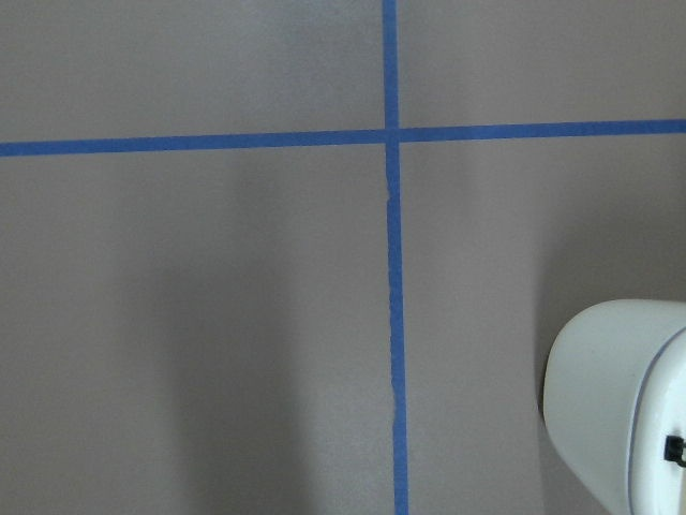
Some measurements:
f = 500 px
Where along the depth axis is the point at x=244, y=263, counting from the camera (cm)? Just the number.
35.5
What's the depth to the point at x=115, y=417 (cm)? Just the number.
35.4
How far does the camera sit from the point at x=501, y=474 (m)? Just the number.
0.355
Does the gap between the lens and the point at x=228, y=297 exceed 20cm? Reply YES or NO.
YES.
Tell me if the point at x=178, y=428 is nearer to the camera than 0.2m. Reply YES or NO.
NO.
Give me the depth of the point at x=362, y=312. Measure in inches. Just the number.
14.0
